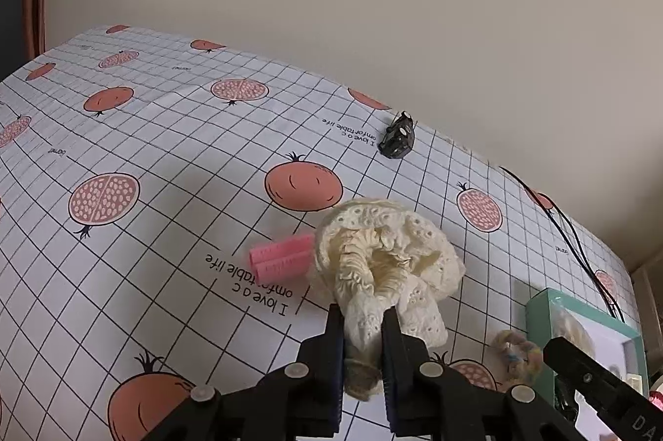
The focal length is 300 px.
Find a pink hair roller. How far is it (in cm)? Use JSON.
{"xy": [281, 259], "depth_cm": 18.8}
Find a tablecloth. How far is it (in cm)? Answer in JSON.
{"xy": [114, 300], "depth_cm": 14.9}
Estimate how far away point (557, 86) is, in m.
0.324
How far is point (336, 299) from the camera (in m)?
0.115
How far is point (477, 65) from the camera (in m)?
0.351
